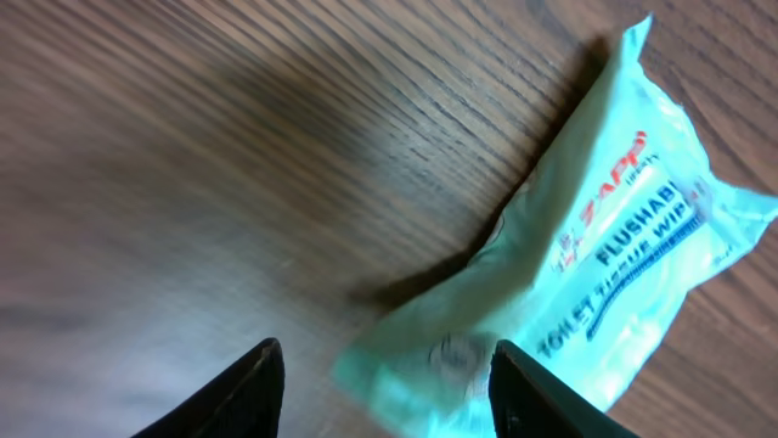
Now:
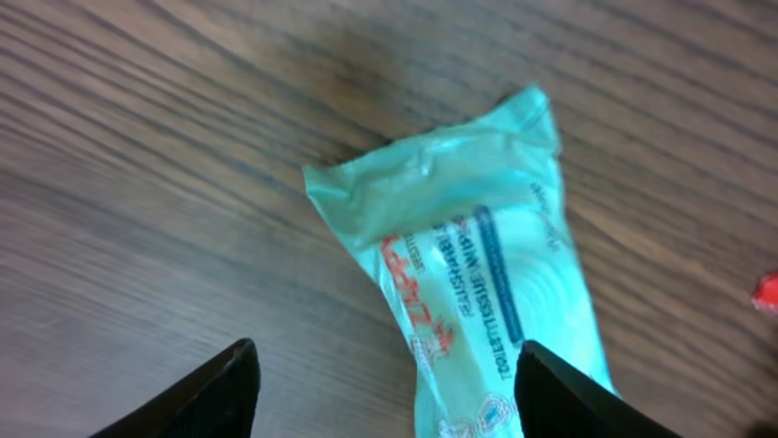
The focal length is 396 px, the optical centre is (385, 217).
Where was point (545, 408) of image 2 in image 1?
on the gripper
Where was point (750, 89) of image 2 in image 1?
out of view
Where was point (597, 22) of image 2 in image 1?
out of view
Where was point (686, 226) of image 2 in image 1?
out of view
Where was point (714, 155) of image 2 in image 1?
out of view
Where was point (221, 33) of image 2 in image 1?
[731, 133]
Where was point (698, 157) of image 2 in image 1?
out of view
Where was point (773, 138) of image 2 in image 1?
out of view
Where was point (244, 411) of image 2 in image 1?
on the gripper
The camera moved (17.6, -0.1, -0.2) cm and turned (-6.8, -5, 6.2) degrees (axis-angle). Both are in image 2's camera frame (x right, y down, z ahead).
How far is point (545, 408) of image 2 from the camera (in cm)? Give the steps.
Match in image 1: it moves with the camera, so can't triangulate
Estimated depth: about 7.8 cm
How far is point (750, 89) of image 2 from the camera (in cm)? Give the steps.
Match in image 1: out of view, so can't triangulate
Estimated depth: about 13.9 cm
